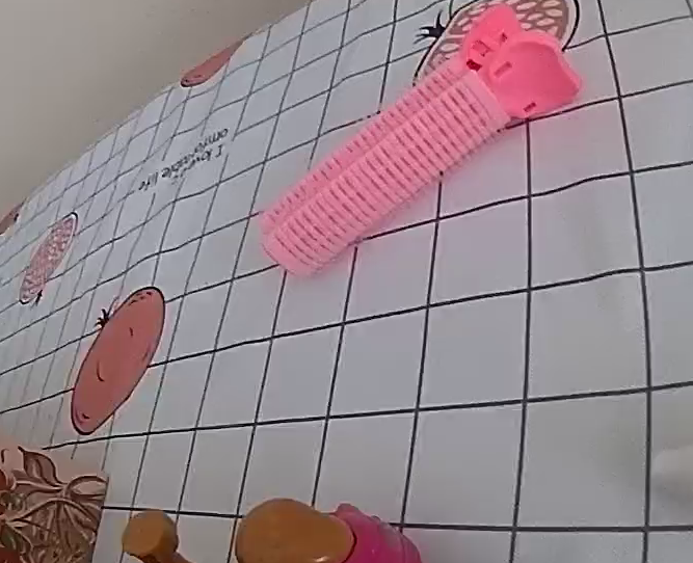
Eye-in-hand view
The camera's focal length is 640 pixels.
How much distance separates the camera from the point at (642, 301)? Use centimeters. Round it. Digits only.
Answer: 13
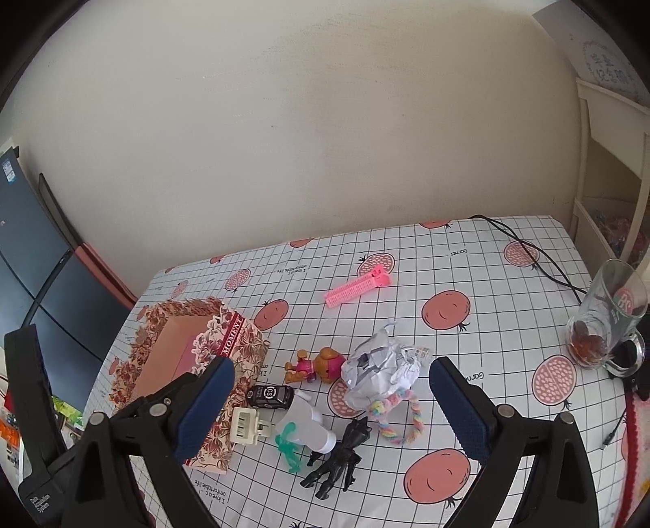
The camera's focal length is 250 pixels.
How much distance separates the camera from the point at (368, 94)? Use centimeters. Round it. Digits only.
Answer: 34
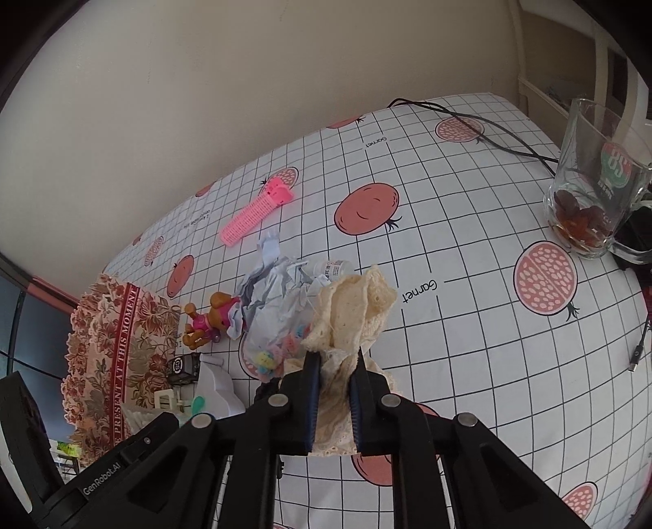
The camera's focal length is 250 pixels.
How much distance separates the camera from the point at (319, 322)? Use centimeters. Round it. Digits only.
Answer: 11
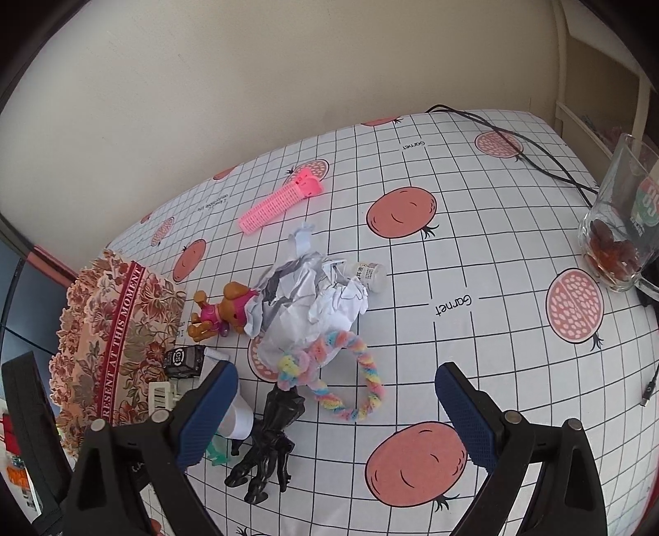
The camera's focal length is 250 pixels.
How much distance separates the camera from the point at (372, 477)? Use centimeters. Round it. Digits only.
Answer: 14
